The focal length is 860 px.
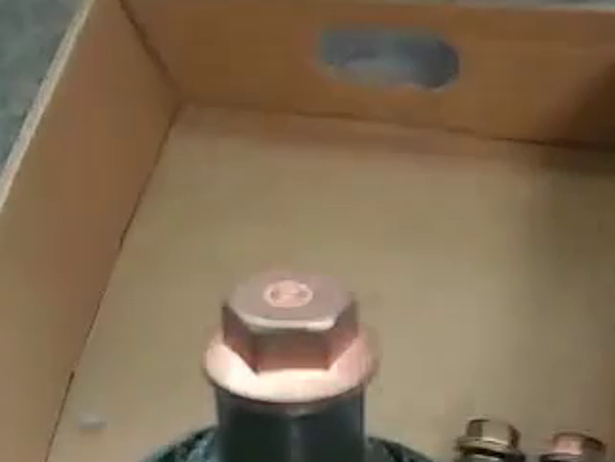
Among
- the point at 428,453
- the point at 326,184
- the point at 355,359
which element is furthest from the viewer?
the point at 326,184

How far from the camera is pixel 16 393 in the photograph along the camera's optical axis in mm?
283

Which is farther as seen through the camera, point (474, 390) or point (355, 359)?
point (474, 390)

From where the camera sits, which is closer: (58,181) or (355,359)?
(355,359)

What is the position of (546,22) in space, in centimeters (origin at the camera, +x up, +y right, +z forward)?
(6.2, 7.1, 25.6)

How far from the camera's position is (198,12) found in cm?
30.8

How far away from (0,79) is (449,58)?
0.205m

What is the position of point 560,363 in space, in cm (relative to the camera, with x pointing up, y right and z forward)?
(-4.2, 8.1, 26.8)

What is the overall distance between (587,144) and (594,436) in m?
0.104

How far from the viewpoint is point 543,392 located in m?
0.265

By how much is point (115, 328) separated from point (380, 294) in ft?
0.319

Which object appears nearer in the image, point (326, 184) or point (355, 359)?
point (355, 359)

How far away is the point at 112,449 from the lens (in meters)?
0.298

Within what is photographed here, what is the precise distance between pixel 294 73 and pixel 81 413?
141 mm

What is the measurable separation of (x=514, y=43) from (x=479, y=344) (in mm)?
96

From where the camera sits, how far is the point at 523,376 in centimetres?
26.9

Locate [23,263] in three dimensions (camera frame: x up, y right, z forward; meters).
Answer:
(-0.011, -0.089, 0.285)

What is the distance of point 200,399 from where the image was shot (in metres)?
0.302

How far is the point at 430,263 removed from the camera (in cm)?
30.0

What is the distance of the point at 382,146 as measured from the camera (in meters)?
0.327

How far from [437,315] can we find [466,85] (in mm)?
78

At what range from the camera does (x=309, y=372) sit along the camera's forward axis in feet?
0.341

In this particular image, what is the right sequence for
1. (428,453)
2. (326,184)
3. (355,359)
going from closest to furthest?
(355,359) < (428,453) < (326,184)
